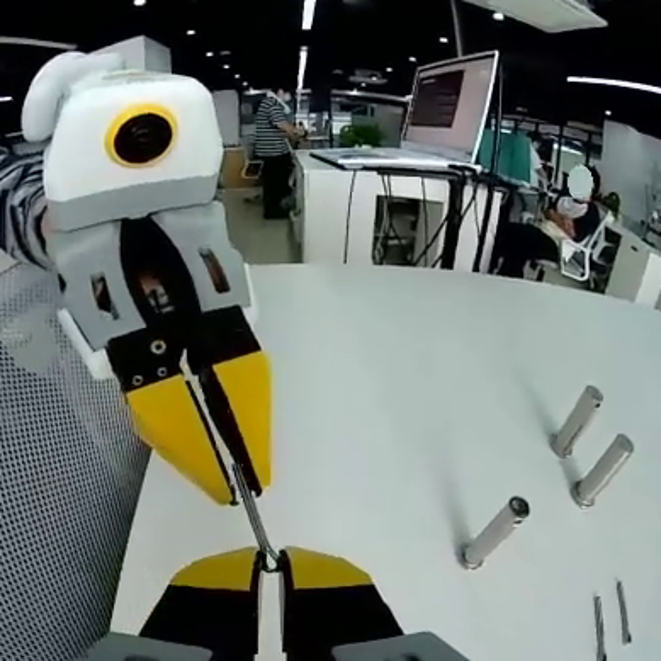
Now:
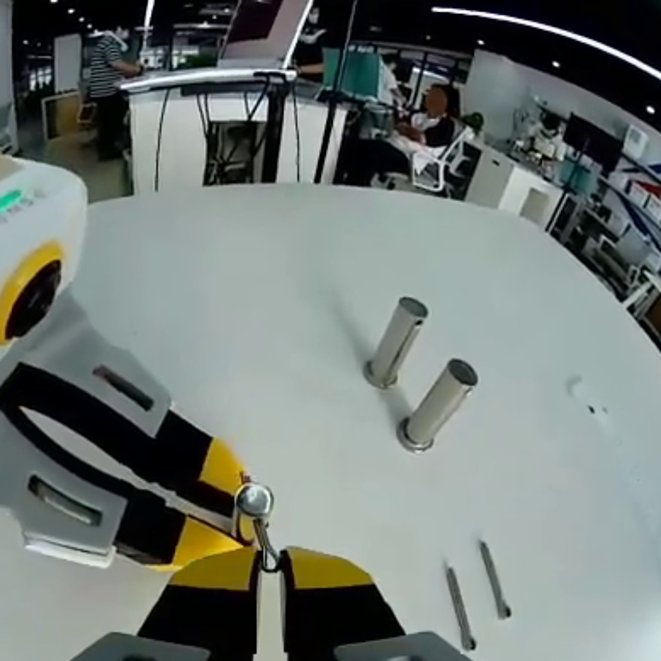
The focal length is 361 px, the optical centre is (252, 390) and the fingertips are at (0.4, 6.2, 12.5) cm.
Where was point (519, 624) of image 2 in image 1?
[636, 648]
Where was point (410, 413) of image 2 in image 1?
[582, 477]
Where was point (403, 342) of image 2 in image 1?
[584, 420]
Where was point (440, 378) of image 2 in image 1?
[609, 448]
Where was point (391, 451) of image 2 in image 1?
[564, 507]
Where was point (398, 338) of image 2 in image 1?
[581, 418]
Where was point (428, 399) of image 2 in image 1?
[597, 466]
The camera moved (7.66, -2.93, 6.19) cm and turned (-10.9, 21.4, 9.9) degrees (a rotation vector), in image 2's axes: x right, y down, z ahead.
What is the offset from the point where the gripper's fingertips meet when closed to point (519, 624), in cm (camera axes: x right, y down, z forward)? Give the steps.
Same point in image 1: (636, 648)
Lens distortion: too large to triangulate
Depth ≈ 13.6 cm
Right of the camera ≈ 16.0 cm
Down from the camera ≈ 14.1 cm
From the fingertips = (right, down, depth) - fingertips = (16.0, 14.1, 13.6) - (0.4, 6.2, 12.5) = (15.6, 7.9, 1.1) cm
Between the fingers? no
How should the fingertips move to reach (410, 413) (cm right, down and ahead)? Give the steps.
Same point in image 1: (582, 477)
Lens distortion: too large to triangulate
Depth ≈ 22.9 cm
Right of the camera ≈ 10.7 cm
Down from the camera ≈ 1.6 cm
From the fingertips = (right, down, depth) - fingertips = (10.7, 1.6, 22.9) - (0.4, 6.2, 12.5) = (10.3, -4.6, 10.4) cm
Between the fingers? no
